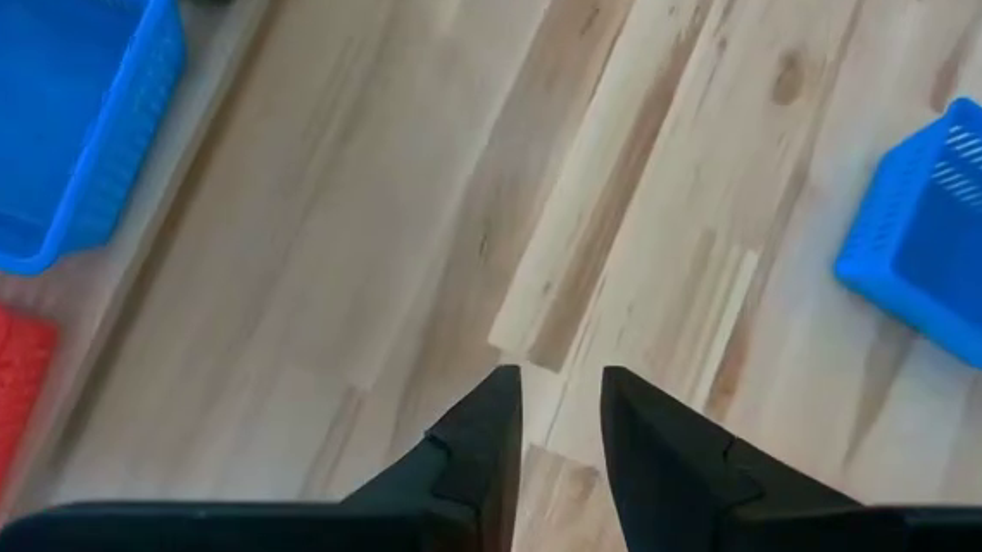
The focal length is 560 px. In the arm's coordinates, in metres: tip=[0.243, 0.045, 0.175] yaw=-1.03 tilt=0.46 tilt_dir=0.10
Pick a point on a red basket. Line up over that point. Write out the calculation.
Red basket: pixel (7, 340)
Spot straight below the gripper: (465, 357)
Gap right in the picture ≈ -0.152 m
Gap up in the picture ≈ 0.011 m
Picture right, in the arm's axes = (cos(yaw), sin(yaw)) = (cos(-1.03), sin(-1.03)) = (0.515, -0.857)
Picture up, in the arm's axes = (-sin(yaw), cos(yaw)) = (0.857, 0.515)
Move = gap right × picture right + gap up × picture up = -0.152 × (0.515, -0.857) + 0.011 × (0.857, 0.515) = (-0.069, 0.136) m
Goal = tip + move = (0.243, 0.045) + (-0.069, 0.136) = (0.174, 0.181) m
Length of the move = √((-0.069)² + 0.136²) = 0.153 m
Lined up to begin with (within 0.02 m)? 0.153 ≥ 0.02, so no
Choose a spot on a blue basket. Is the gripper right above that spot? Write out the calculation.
Blue basket: pixel (73, 42)
Spot straight below the gripper: (465, 357)
Gap right in the picture ≈ -0.166 m
Gap up in the picture ≈ 0.132 m
Picture right, in the arm's axes = (cos(yaw), sin(yaw)) = (cos(-1.03), sin(-1.03)) = (0.515, -0.857)
Picture up, in the arm's axes = (-sin(yaw), cos(yaw)) = (0.857, 0.515)
Move = gap right × picture right + gap up × picture up = -0.166 × (0.515, -0.857) + 0.132 × (0.857, 0.515) = (0.028, 0.210) m
Goal = tip + move = (0.243, 0.045) + (0.028, 0.210) = (0.271, 0.255) m
Length of the move = √(0.028² + 0.210²) = 0.212 m
Lined up (within 0.02 m)? 0.212 ≥ 0.02, so no
